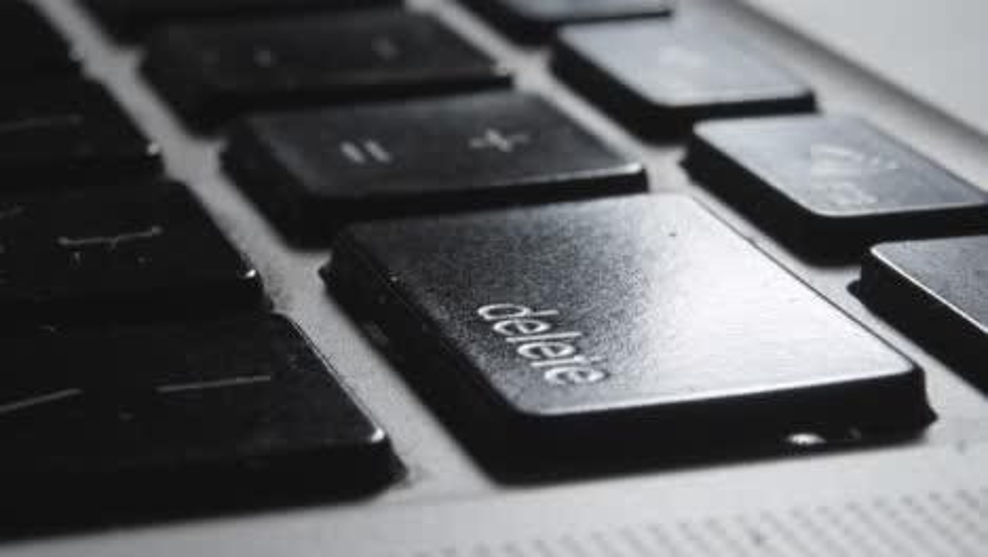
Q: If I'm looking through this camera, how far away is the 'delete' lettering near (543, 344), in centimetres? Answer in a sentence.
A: The photo places the 'delete' lettering near (543, 344) at a depth of 10.8 cm.
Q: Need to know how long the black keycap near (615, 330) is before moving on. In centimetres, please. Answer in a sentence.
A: The estimated length of the black keycap near (615, 330) is 2.4 cm.
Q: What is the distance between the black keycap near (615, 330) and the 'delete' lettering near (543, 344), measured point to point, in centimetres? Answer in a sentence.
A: The actual distance between the black keycap near (615, 330) and the 'delete' lettering near (543, 344) is close to 0.4 cm.
